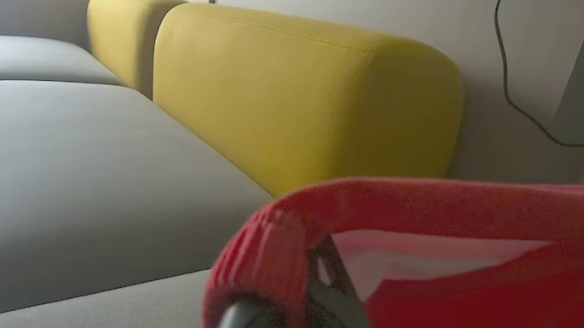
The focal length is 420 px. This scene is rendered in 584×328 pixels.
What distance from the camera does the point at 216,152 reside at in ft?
3.34

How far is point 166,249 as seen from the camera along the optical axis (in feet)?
2.08

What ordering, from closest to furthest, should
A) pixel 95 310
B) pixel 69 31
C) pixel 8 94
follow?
pixel 95 310 < pixel 8 94 < pixel 69 31

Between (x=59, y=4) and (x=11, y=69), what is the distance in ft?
3.66

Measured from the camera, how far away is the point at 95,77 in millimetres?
1627

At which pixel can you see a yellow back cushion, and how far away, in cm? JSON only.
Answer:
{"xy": [300, 92], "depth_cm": 83.1}

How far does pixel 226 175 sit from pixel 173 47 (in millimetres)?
717

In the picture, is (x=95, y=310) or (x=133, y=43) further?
(x=133, y=43)

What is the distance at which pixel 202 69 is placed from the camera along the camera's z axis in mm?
1200

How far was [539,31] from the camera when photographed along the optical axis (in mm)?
764

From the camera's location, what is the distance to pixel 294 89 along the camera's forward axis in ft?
2.77

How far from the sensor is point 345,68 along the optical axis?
749 millimetres

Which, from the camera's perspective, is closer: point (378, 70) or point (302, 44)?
point (378, 70)

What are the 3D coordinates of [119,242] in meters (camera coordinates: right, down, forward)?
(-0.251, 0.115, 0.600)

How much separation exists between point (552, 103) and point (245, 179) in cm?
59.7

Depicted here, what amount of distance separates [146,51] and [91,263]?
49.77 inches

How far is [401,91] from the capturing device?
29.59 inches

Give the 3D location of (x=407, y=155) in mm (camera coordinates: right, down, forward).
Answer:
(222, -16, 800)
